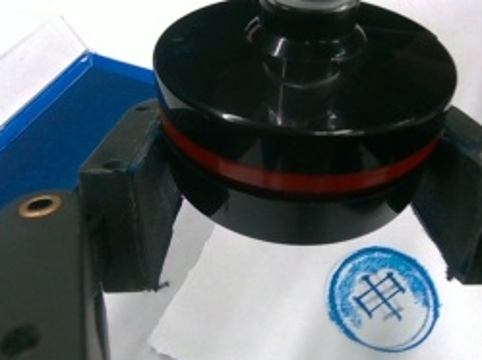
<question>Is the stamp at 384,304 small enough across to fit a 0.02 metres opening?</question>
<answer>no</answer>
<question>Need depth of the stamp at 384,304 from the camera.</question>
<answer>~6.2 inches</answer>
